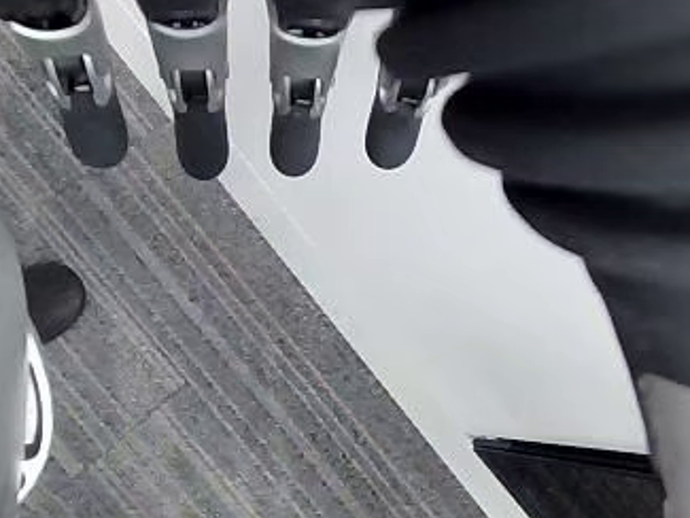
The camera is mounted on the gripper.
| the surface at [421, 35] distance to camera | 6.8 centimeters |
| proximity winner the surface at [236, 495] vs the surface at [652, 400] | the surface at [652, 400] |
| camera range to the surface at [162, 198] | 71.6 centimeters |
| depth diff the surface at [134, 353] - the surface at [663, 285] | 61.4 centimeters |
